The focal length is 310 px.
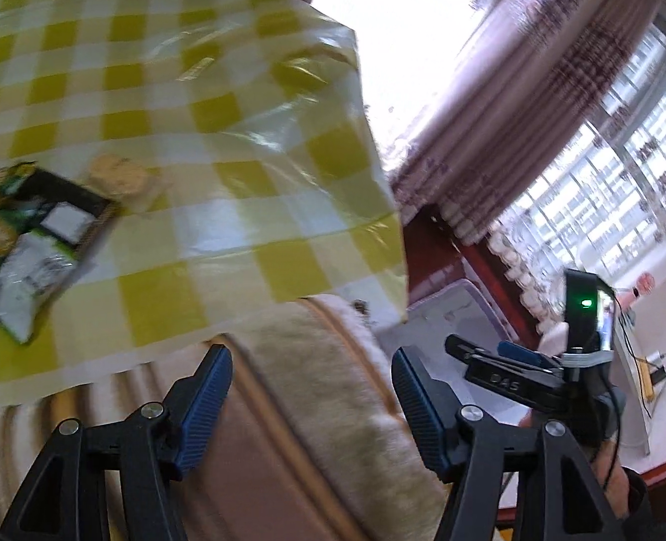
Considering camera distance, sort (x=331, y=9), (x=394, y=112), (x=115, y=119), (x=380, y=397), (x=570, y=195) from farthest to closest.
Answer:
(x=570, y=195)
(x=394, y=112)
(x=331, y=9)
(x=115, y=119)
(x=380, y=397)

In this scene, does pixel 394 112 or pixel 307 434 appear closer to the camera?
pixel 307 434

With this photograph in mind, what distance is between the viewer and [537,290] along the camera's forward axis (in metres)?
1.503

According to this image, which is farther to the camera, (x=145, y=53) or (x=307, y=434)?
(x=145, y=53)

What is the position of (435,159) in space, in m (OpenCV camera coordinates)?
(0.385, -0.409, 1.053)

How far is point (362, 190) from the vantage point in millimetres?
325

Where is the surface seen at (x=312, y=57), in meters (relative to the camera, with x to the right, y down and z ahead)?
(-0.018, -0.242, 0.291)

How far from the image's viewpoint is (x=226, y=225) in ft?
0.829

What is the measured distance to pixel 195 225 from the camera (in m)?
0.237

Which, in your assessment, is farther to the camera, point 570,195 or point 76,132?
point 570,195

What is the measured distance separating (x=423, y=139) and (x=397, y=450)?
1.070m

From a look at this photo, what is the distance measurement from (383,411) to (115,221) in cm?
23.4

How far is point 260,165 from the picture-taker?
314mm

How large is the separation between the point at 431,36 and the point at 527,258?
1278 mm

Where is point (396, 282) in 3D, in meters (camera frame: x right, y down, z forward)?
(0.065, 0.012, 0.314)

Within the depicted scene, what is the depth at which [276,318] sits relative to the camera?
0.171 meters

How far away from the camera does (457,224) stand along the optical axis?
1.648 meters

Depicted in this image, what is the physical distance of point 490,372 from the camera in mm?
203

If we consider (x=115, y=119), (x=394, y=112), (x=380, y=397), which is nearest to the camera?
(x=380, y=397)

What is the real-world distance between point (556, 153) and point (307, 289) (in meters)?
1.528

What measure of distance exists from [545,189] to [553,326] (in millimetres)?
781

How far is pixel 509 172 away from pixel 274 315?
157.1 centimetres

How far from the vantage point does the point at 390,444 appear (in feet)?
0.422
